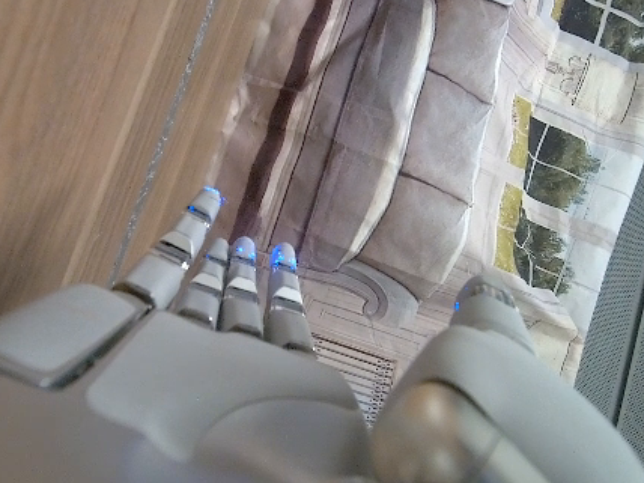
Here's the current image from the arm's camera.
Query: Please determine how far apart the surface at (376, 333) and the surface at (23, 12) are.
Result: 608mm
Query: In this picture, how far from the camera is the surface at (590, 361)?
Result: 1329mm
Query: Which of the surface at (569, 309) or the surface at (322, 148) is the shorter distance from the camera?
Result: the surface at (322, 148)
